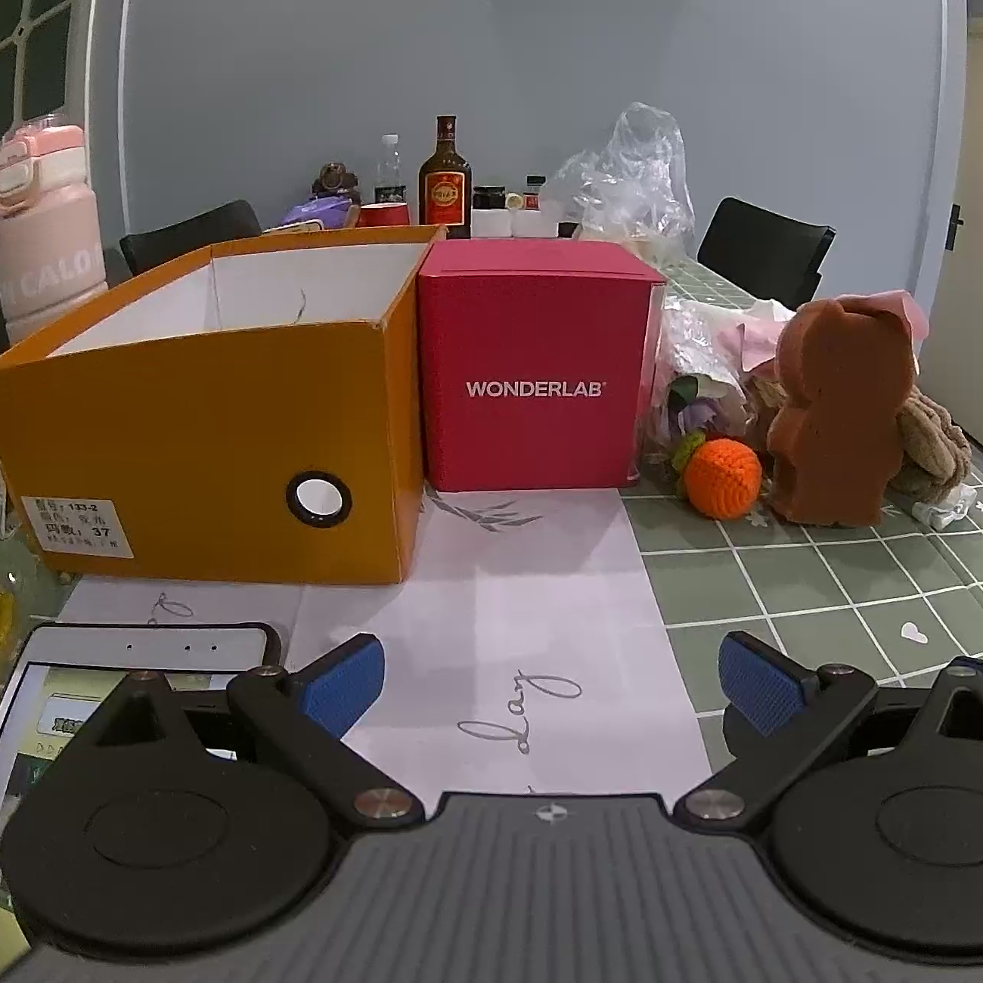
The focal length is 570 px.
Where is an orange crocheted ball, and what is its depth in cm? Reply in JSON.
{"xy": [722, 475], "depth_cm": 26.3}
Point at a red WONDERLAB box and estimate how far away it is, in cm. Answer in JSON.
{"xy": [538, 333], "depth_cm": 24.7}
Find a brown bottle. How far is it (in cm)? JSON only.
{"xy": [444, 178], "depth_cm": 85.1}
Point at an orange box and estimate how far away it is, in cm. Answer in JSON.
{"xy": [218, 417], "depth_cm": 17.4}
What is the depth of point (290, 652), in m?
0.20
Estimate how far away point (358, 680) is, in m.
0.12
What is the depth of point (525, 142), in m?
0.96
